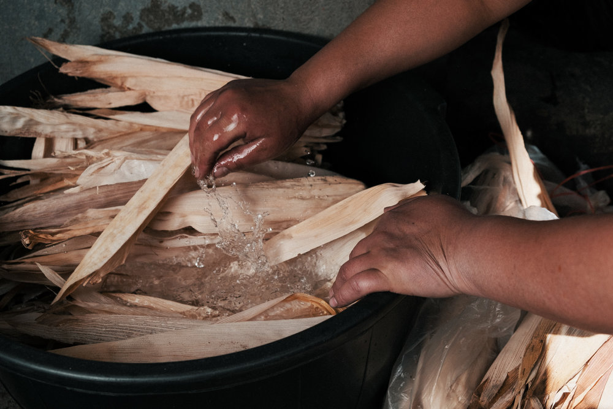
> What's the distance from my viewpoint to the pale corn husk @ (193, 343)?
61.2 centimetres or so.
